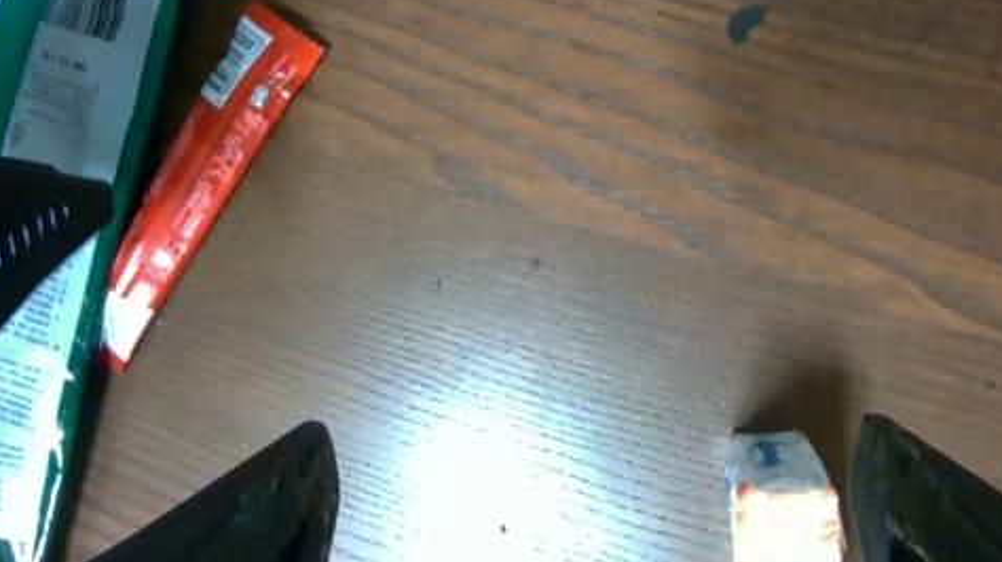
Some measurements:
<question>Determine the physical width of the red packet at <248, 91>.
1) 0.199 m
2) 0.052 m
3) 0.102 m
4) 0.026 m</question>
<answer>4</answer>
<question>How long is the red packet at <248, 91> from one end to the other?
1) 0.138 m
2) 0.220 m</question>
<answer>1</answer>
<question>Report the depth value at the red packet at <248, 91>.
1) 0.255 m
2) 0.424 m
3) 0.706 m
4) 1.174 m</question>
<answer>1</answer>
